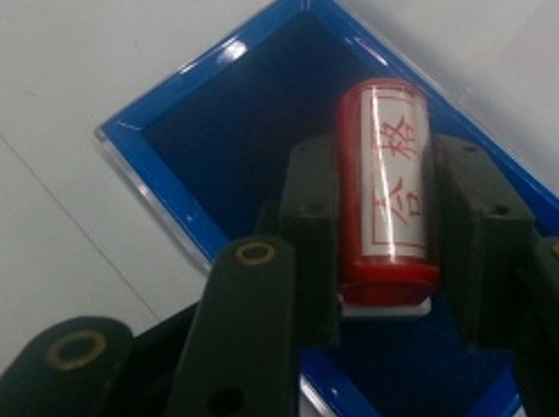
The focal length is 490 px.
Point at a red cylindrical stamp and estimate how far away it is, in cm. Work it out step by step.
Position in the image: (385, 155)
Opposite edges: (383, 79), (391, 305)
Apparent size = sqrt((391 - 383)**2 + (305 - 79)**2) = 226 px
Physical size ~ 4.6 cm
Depth = focal length * physical size / apparent size = 490 * 4.6 / 226 = 10.0 cm
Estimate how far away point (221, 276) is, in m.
0.065
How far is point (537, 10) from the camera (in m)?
0.181
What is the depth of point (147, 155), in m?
0.141
